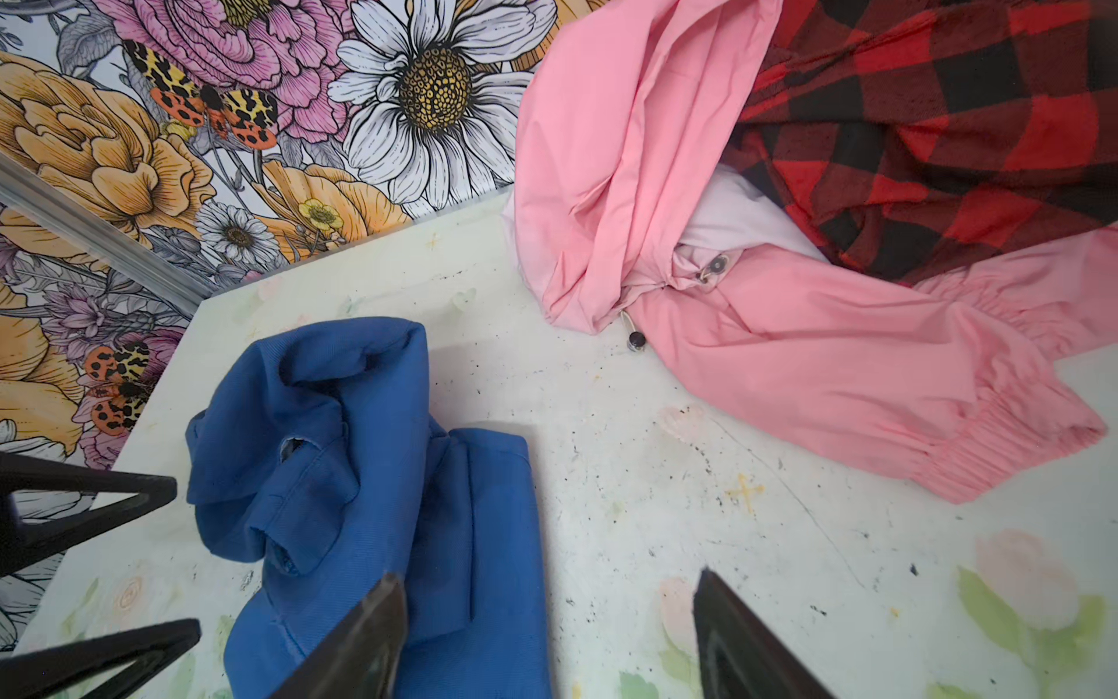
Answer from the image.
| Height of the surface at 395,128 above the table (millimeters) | 107 |
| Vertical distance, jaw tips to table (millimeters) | 219 |
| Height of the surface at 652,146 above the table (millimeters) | 122 |
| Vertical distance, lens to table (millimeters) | 319 |
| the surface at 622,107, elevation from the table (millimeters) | 156 |
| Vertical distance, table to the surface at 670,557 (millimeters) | 0 |
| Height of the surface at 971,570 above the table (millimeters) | 0 |
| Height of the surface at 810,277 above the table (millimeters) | 39 |
